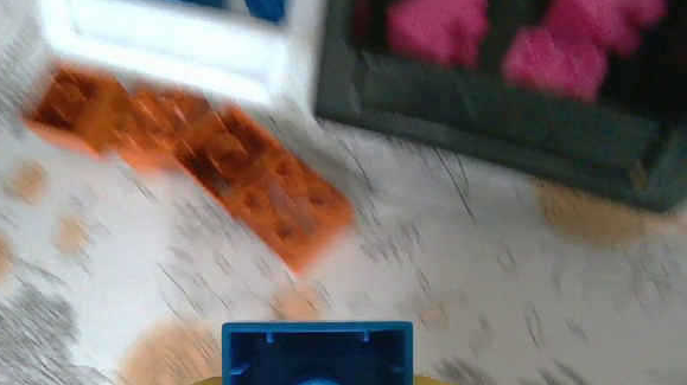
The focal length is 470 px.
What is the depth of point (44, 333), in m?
0.183
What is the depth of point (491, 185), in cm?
17.8
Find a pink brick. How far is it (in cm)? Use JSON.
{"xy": [438, 24], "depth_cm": 16.6}
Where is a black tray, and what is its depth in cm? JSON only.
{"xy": [619, 148], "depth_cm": 13.6}
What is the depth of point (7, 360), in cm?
18.2
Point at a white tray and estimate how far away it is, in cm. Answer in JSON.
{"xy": [221, 53], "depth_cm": 16.9}
